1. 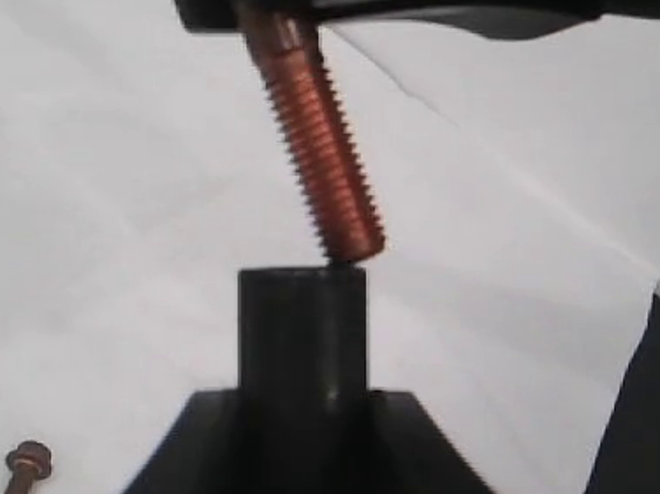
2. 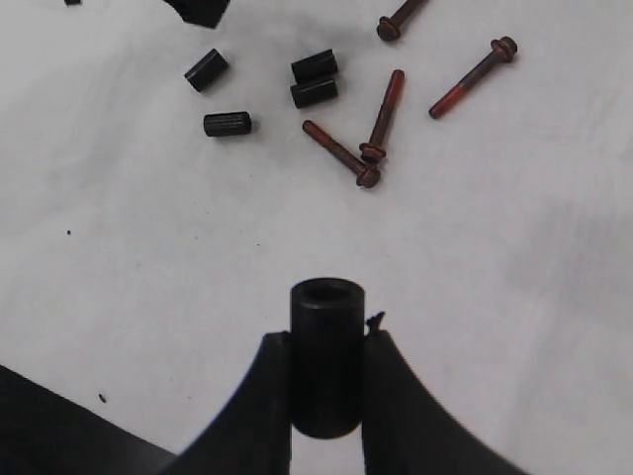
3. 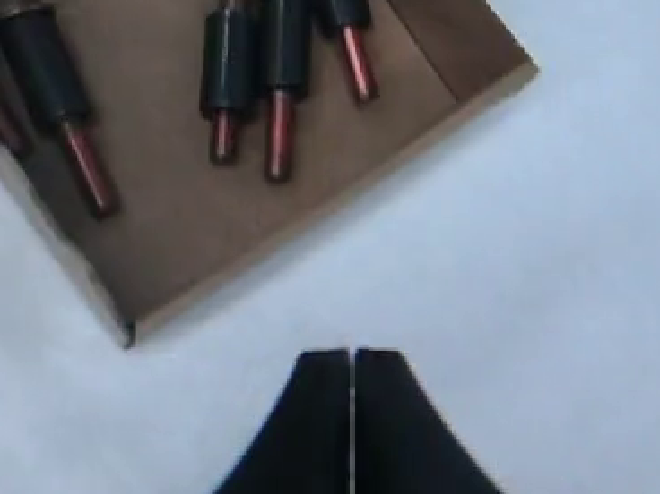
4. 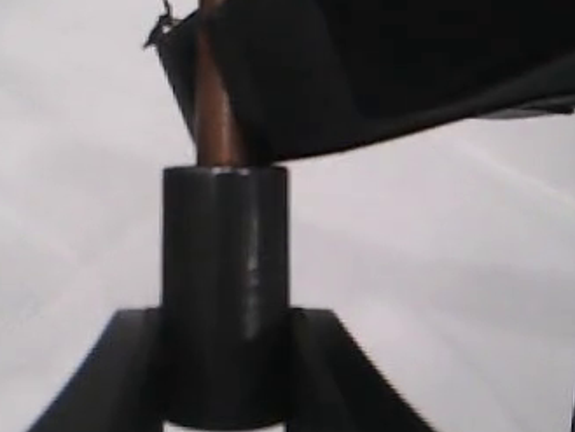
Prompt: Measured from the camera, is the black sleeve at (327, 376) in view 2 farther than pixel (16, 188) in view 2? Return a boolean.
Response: false

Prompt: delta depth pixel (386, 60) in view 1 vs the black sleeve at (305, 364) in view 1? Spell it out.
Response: seventy centimetres

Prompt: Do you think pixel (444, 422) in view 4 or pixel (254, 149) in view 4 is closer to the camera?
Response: pixel (254, 149) in view 4

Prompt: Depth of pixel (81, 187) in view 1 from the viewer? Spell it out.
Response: fifty-three centimetres

